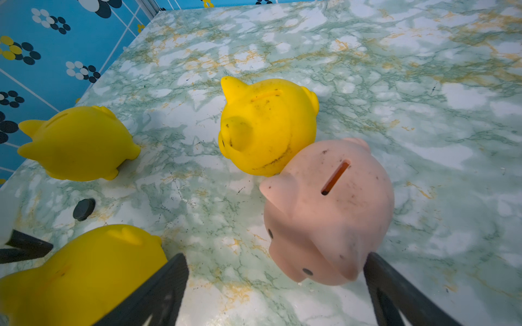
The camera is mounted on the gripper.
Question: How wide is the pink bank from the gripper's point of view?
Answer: 9.6 centimeters

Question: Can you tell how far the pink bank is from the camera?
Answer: 12.1 centimeters

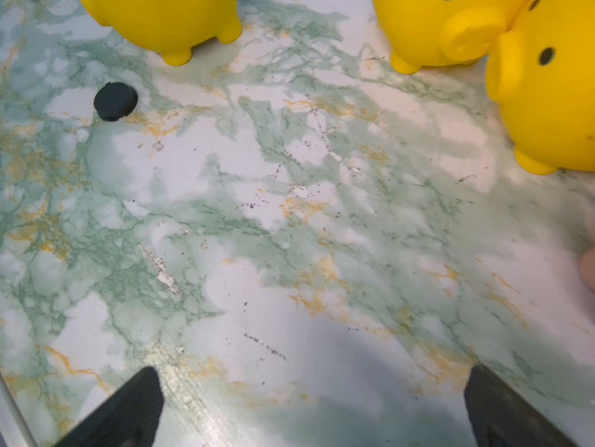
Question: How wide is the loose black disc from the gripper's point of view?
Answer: 3.5 centimeters

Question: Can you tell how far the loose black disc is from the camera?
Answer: 26.2 centimeters

